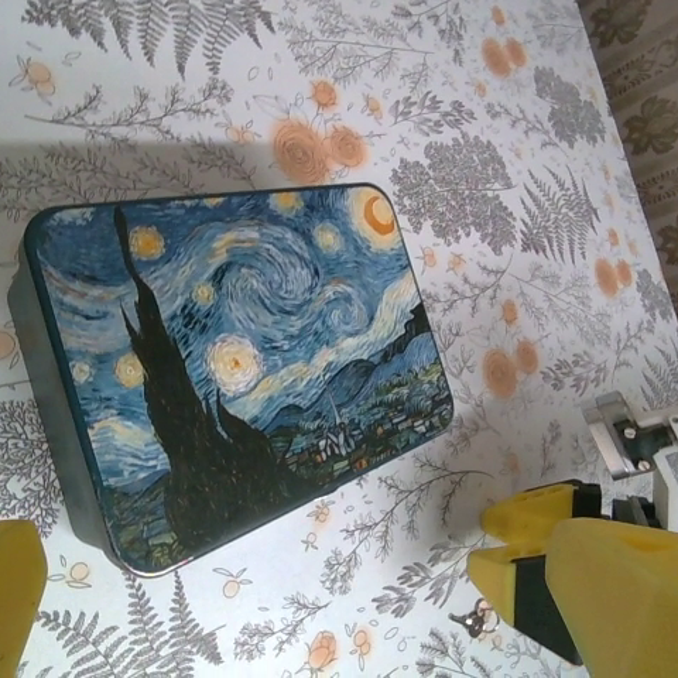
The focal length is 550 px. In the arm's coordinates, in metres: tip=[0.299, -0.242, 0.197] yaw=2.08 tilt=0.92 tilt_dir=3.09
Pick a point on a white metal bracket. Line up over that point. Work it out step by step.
White metal bracket: pixel (640, 432)
Where the gripper would land: (128, 524)
Error right in the image ~ 0.247 m
Error up in the image ~ 0.038 m
Image right, in the arm's axes = (cos(yaw), sin(yaw)) = (cos(2.08), sin(2.08)) = (-0.487, 0.873)
Image up, in the arm's axes = (-sin(yaw), cos(yaw)) = (-0.873, -0.487)
Move = error right * image right + error up * image up = 0.247 * (-0.487, 0.873) + 0.038 * (-0.873, -0.487) = (-0.153, 0.197) m
Goal = tip + move = (0.299, -0.242) + (-0.153, 0.197) = (0.146, -0.045) m
Distance to move = sqrt((-0.153)**2 + 0.197**2) = 0.249 m
Lined up already (within 0.02 m)? 0.249 >= 0.02, so no
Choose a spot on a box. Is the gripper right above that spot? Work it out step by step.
Box: pixel (230, 369)
Where the gripper would land: (128, 524)
Error right in the image ~ 0.033 m
Error up in the image ~ 0.055 m
Image right, in the arm's axes = (cos(yaw), sin(yaw)) = (cos(2.08), sin(2.08)) = (-0.487, 0.873)
Image up, in the arm's axes = (-sin(yaw), cos(yaw)) = (-0.873, -0.487)
Move = error right * image right + error up * image up = 0.033 * (-0.487, 0.873) + 0.055 * (-0.873, -0.487) = (-0.064, 0.002) m
Goal = tip + move = (0.299, -0.242) + (-0.064, 0.002) = (0.235, -0.240) m
Distance to move = sqrt((-0.064)**2 + 0.002**2) = 0.064 m
Lined up (within 0.02 m)? 0.064 >= 0.02, so no
